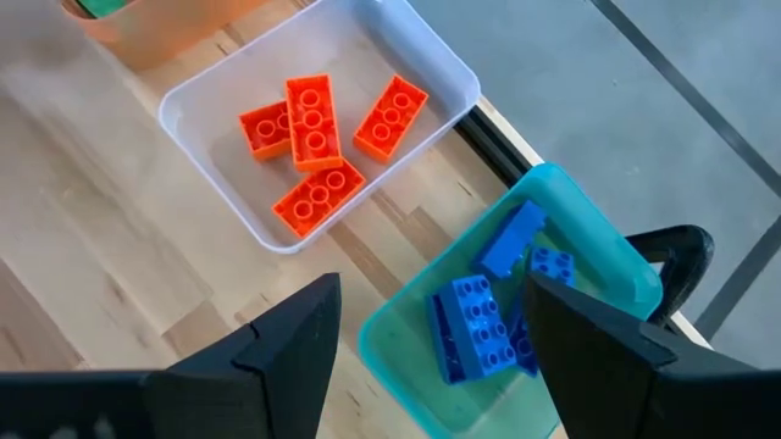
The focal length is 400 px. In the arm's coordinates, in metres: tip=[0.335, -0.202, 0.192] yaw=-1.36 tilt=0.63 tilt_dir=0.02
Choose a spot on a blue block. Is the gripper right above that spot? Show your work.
Blue block: at (500, 255)
Spot straight below the gripper: (376, 310)
Offset right in the picture ≈ 0.089 m
Offset up in the picture ≈ 0.039 m
Picture right, in the arm's axes = (cos(yaw), sin(yaw)) = (cos(-1.36), sin(-1.36)) = (0.209, -0.978)
Picture up, in the arm's axes = (-sin(yaw), cos(yaw)) = (0.978, 0.209)
Move = offset right * picture right + offset up * picture up = 0.089 * (0.209, -0.978) + 0.039 * (0.978, 0.209) = (0.057, -0.079) m
Target = tip + move = (0.335, -0.202) + (0.057, -0.079) = (0.392, -0.281) m
Length of the move = sqrt(0.057^2 + (-0.079)^2) = 0.097 m
Lined up (within 0.02 m)? 0.097 >= 0.02, so no
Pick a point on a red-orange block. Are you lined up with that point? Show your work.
Red-orange block: at (383, 128)
Spot straight below the gripper: (376, 310)
Offset right in the picture ≈ 0.002 m
Offset up in the picture ≈ 0.139 m
Picture right, in the arm's axes = (cos(yaw), sin(yaw)) = (cos(-1.36), sin(-1.36)) = (0.209, -0.978)
Picture up, in the arm's axes = (-sin(yaw), cos(yaw)) = (0.978, 0.209)
Move = offset right * picture right + offset up * picture up = 0.002 * (0.209, -0.978) + 0.139 * (0.978, 0.209) = (0.136, 0.027) m
Target = tip + move = (0.335, -0.202) + (0.136, 0.027) = (0.471, -0.175) m
Length of the move = sqrt(0.136^2 + 0.027^2) = 0.139 m
Lined up (within 0.02 m)? 0.139 >= 0.02, so no
